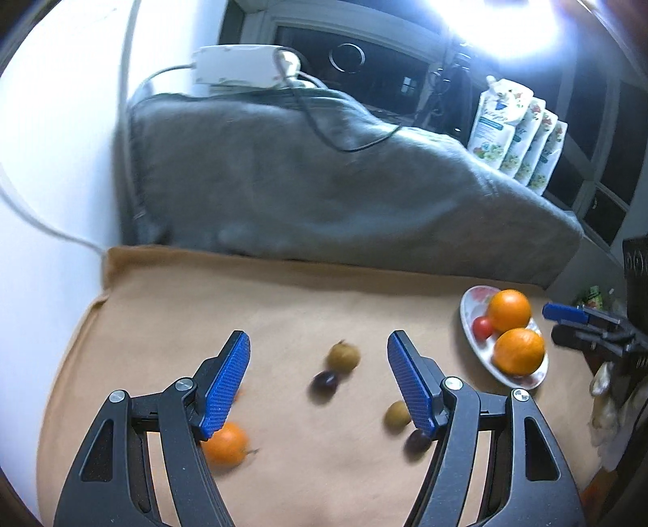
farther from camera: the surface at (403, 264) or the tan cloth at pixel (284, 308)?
Between the surface at (403, 264) and the tan cloth at pixel (284, 308), the more distant from the lens is the surface at (403, 264).
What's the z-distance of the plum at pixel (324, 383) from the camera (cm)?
In camera coordinates, the plum at pixel (324, 383) has a depth of 19.8 cm.
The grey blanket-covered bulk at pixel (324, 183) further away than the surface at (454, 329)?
No
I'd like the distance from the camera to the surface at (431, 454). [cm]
The surface at (431, 454) lies at roughly 16.5 cm from the camera.
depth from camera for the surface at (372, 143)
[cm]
The surface at (372, 143) appears at a camera distance of 22.0 cm.
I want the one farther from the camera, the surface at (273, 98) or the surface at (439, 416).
Of the two, the surface at (273, 98) and the surface at (439, 416), the farther is the surface at (273, 98).
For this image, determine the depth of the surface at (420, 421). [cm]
Relative to the camera, the surface at (420, 421) sits at a depth of 6.9 cm.
